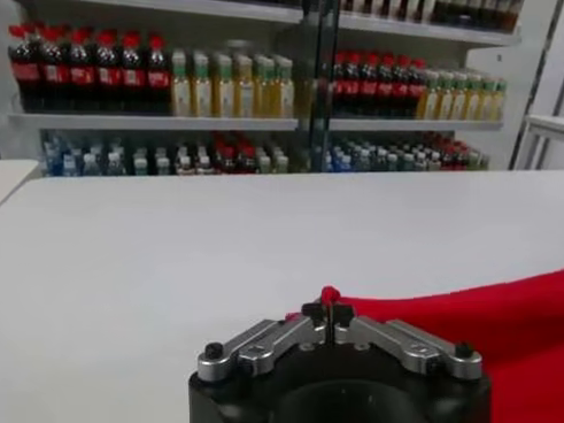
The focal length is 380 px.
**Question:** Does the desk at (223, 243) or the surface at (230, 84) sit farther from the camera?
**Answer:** The surface at (230, 84)

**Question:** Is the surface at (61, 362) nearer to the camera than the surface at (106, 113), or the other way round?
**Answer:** The surface at (61, 362)

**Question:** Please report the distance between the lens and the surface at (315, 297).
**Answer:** 32.4 cm

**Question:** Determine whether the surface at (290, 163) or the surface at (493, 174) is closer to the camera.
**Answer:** The surface at (493, 174)

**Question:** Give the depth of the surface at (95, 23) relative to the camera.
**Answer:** 139.9 cm

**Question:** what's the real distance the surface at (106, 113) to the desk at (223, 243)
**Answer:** 101.7 cm

